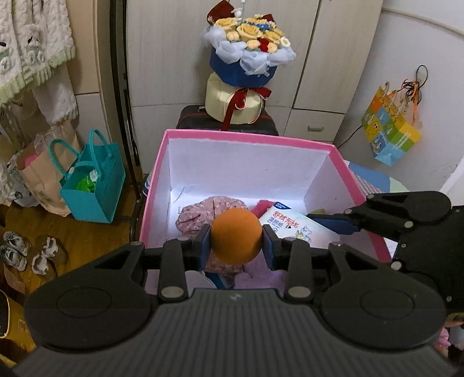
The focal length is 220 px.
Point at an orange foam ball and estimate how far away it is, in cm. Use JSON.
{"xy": [235, 230], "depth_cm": 13.4}
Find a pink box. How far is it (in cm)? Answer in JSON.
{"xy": [306, 176], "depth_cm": 28.2}
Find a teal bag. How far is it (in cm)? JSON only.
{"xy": [95, 207], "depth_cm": 65.6}
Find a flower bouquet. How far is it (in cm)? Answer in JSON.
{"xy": [248, 49], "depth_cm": 46.8}
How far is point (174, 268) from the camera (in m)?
0.073
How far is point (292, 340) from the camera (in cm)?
4.1
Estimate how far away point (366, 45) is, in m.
0.727
